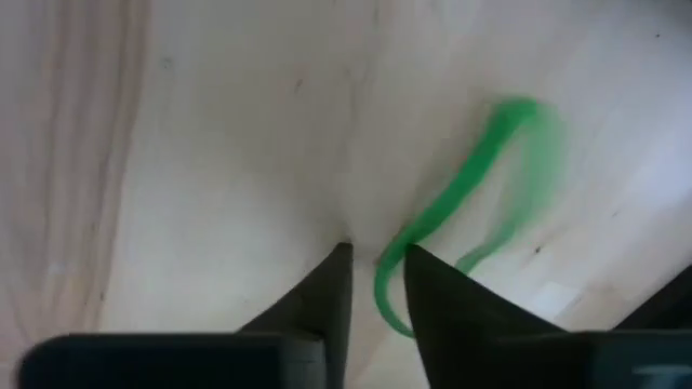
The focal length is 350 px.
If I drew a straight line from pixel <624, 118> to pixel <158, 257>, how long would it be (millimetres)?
Roughly 132 mm.
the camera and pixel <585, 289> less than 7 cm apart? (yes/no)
No
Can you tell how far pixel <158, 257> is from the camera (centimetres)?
Roughly 9.9 cm.
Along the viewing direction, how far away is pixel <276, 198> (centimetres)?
Depth: 9.2 cm.
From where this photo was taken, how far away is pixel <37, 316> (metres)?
About 0.106 m from the camera.
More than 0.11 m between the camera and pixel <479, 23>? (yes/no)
No
